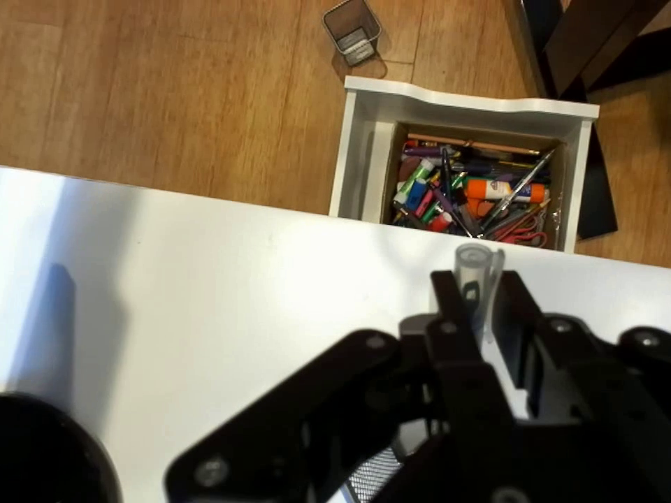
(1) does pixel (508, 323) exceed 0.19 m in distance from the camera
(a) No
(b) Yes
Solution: a
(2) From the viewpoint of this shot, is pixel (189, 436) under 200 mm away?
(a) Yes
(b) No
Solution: b
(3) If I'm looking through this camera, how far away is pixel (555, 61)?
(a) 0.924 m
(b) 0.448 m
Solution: a
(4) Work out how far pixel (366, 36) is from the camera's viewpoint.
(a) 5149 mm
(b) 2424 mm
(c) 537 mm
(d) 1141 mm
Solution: d
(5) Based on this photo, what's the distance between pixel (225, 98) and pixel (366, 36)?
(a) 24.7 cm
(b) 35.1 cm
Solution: b
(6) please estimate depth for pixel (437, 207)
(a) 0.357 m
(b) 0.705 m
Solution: b
